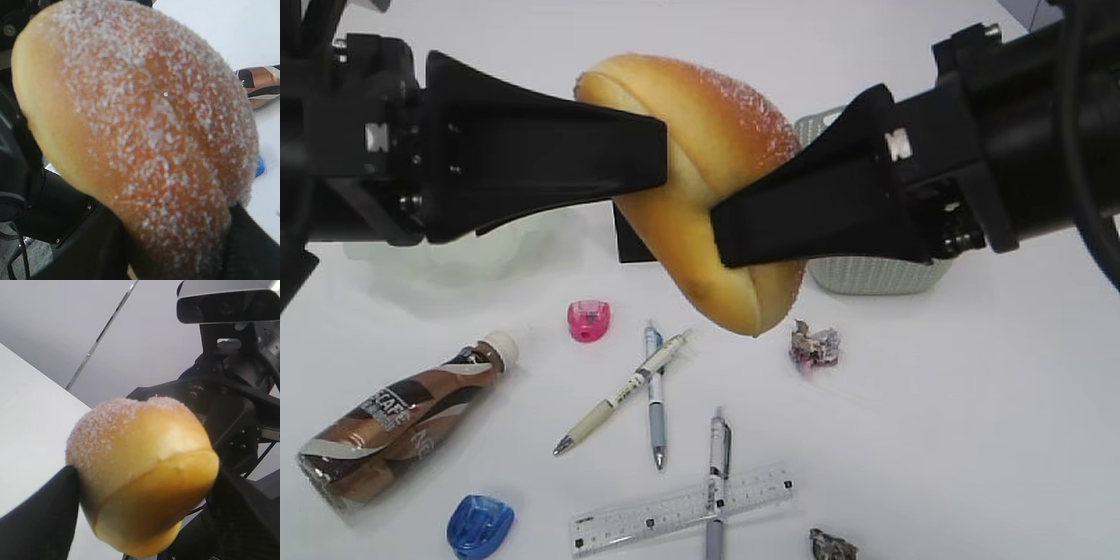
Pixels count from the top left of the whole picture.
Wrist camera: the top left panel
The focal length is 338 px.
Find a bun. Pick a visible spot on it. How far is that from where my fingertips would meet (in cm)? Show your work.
Where the fingertips would meet: at (170, 204), depth: about 12.1 cm
Bun: at (138, 139), depth: about 8.2 cm
Ahead = object depth - fingertip depth = 8.2 - 12.1 = -3.9 cm
Right of the fingertips: about -0.7 cm
Down from the fingertips: about -2.4 cm
Distance = sqrt(ahead^2 + right^2 + down^2) = sqrt((-3.9)^2 + (-0.7)^2 + (-2.4)^2) = 4.6 cm
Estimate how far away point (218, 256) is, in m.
0.092
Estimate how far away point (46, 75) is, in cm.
8.7
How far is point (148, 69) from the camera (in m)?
0.087
